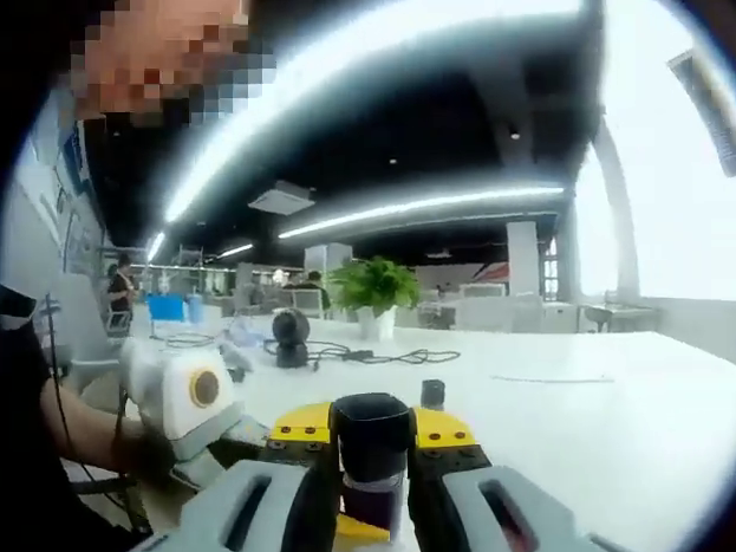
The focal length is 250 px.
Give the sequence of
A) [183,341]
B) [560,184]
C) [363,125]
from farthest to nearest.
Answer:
[560,184] > [363,125] > [183,341]

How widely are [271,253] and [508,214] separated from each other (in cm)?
495.4

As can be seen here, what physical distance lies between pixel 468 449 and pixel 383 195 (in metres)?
4.141

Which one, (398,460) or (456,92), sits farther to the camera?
(456,92)

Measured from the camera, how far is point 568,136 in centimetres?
189.6

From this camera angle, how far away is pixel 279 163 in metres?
2.987

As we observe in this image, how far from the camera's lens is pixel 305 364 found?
575 millimetres

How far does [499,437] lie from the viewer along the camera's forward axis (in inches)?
9.05

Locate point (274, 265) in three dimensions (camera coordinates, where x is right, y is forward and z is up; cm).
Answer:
(-202.5, 517.6, 24.3)

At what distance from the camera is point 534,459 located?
16.8 centimetres

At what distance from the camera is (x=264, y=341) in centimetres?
75.8

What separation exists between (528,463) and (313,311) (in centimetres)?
340.8

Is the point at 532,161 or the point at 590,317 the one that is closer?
the point at 590,317

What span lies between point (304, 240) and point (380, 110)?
3612 mm

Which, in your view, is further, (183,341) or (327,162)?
(327,162)

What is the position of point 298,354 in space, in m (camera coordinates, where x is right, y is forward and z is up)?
(-0.168, 0.560, -0.184)

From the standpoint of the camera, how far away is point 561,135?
1.930m

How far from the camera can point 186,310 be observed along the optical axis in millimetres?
1106

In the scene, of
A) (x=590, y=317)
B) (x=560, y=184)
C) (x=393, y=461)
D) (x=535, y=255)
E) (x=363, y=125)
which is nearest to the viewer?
(x=393, y=461)

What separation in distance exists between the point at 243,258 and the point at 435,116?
185.71 inches

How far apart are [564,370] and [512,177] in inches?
139.21

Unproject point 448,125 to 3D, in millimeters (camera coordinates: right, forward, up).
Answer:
(838, 2258, 1638)

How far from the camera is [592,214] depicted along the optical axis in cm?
221.5
